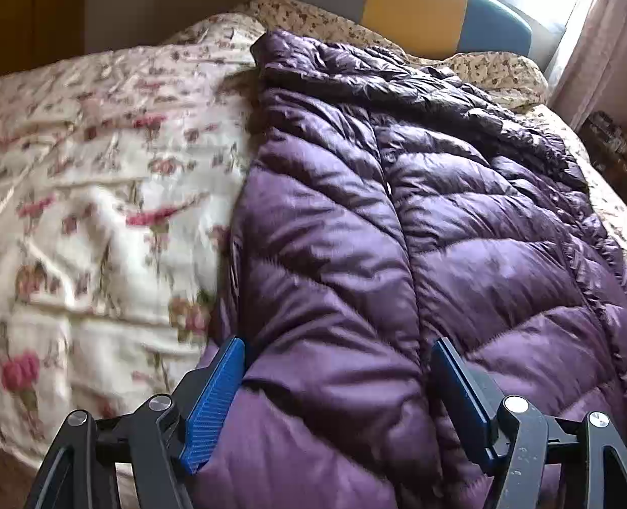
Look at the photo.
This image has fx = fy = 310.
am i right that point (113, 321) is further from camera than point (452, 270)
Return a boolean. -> False
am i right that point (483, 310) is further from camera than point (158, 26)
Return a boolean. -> False
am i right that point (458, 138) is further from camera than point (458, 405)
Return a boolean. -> True
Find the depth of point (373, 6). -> It's about 31.6 inches away.
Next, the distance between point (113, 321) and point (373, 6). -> approx 45.2 inches
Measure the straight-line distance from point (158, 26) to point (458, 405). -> Estimated: 62.8 inches.
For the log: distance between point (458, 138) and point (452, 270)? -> About 8.6 inches, straight-line.
